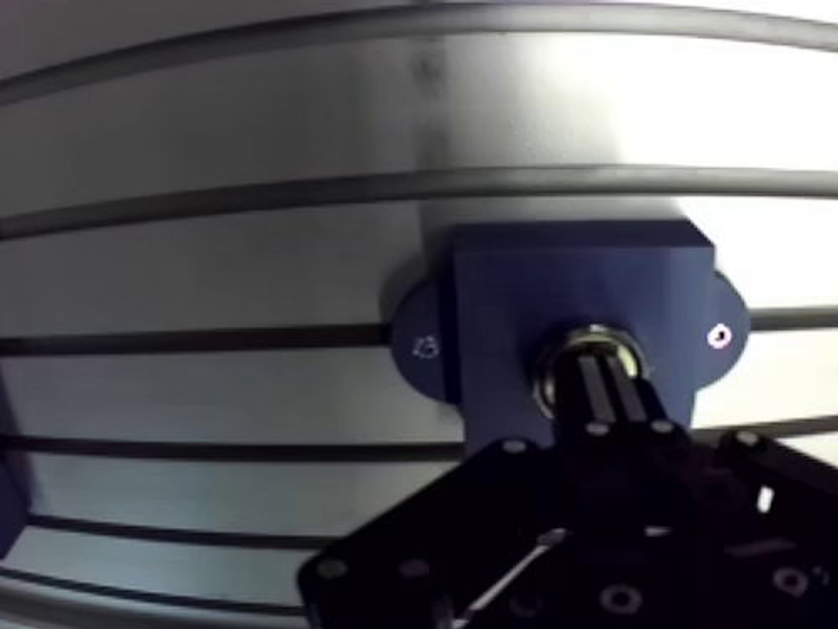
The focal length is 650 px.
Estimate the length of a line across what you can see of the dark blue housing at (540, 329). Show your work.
True size ≈ 11.6 cm
Edges: (391, 348), (744, 304)
Size in pixels = sqrt((744 - 391)^2 + (348 - 304)^2) = 356 px
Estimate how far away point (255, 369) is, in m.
0.22
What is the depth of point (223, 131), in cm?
17.9
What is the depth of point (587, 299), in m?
0.18
